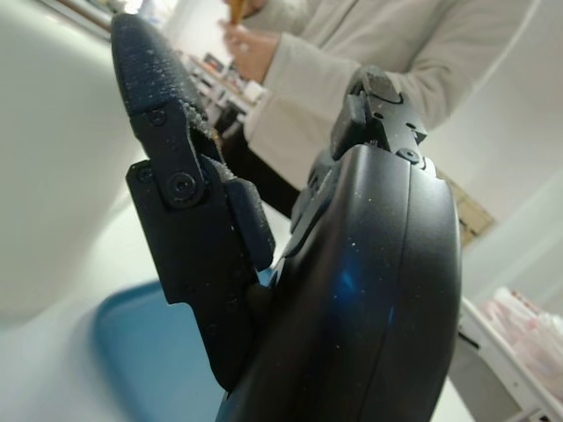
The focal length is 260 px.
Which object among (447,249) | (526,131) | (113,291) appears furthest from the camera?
(526,131)

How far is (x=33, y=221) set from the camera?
0.414 feet

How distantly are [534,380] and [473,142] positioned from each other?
231.5 cm

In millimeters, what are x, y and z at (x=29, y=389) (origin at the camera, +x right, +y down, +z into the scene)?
(-134, 101, 139)

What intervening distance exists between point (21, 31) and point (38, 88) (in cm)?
1.9

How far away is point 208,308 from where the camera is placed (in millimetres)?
72

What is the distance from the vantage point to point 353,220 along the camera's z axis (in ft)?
0.215

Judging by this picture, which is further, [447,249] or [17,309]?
[17,309]

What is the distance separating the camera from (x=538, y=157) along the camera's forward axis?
8.417 feet

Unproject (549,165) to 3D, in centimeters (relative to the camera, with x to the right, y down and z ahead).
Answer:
(276.7, -40.8, 255.5)

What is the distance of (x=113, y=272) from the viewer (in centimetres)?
23.7

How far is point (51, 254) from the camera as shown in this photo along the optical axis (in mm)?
148

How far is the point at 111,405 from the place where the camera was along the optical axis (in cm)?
16.2

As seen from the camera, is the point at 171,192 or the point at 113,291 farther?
the point at 113,291

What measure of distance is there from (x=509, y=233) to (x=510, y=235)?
2.1cm

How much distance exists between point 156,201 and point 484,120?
136.11 inches

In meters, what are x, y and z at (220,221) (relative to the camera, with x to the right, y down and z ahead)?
(-0.014, 0.004, 0.073)

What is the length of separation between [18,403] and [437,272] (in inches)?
8.09

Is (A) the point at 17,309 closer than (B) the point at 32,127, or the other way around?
(B) the point at 32,127

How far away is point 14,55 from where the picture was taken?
87 mm

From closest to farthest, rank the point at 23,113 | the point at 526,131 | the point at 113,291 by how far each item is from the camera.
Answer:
the point at 23,113 < the point at 113,291 < the point at 526,131

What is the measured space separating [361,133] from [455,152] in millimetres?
3225

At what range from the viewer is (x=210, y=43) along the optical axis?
2861 mm
